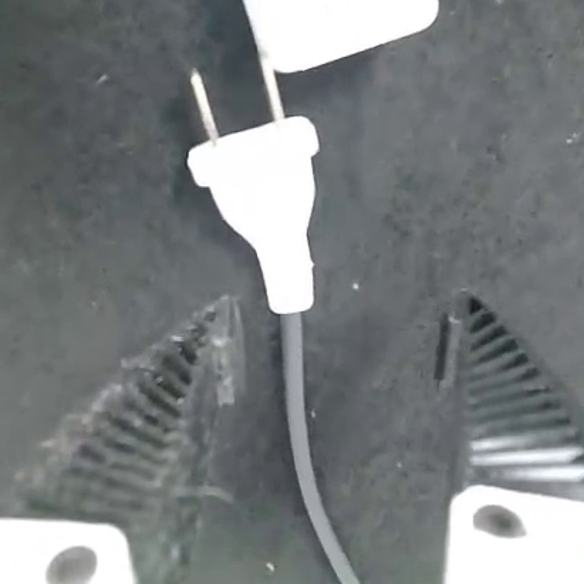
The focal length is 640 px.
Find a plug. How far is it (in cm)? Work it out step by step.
Pixel: (256, 171)
Endpoints: (198, 183), (315, 186)
Size in pixels = sqrt((315 - 198)**2 + (186 - 183)**2) = 117 px
Physical size ~ 2.3 cm
Depth = focal length * physical size / size in pixels = 640 * 2.3 / 117 = 12.6 cm
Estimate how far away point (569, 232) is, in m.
0.15
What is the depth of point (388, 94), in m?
0.13
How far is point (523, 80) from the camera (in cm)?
13.8
